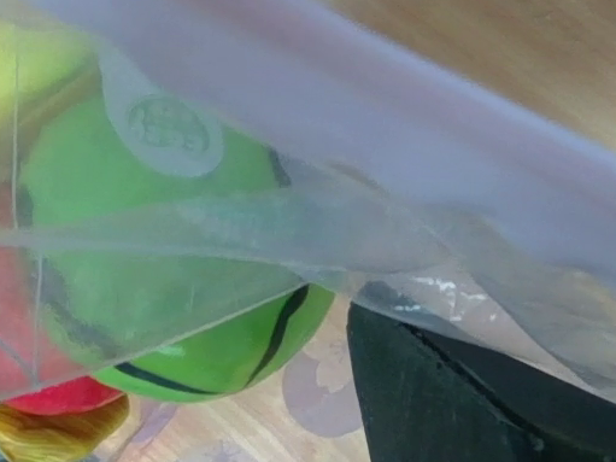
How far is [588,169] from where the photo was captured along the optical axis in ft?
0.777

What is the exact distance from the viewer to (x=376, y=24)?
0.243m

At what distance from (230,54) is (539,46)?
0.289ft

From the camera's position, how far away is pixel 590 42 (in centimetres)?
23.1

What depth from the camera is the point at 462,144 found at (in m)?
0.238

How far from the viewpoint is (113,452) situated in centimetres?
30.9

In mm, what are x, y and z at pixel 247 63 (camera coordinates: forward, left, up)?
(239, 19, 51)

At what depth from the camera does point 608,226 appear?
0.240 m

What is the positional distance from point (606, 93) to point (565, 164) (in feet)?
0.072

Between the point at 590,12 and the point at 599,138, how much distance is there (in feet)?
0.114

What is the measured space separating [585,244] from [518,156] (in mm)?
32

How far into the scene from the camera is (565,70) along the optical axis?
0.234 m

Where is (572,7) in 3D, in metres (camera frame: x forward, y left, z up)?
(0.229, -0.071, 0.062)

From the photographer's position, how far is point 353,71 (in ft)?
0.788

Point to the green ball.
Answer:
(177, 265)
